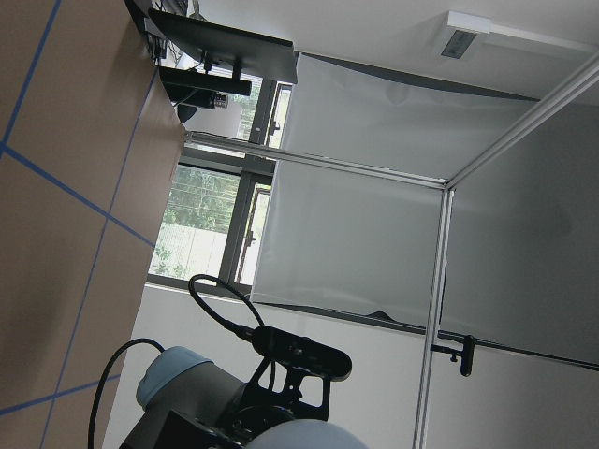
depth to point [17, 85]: 61.4 centimeters
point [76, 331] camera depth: 95.8 centimeters
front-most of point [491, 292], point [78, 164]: point [78, 164]
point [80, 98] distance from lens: 78.2 centimeters
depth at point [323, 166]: 148.2 centimeters
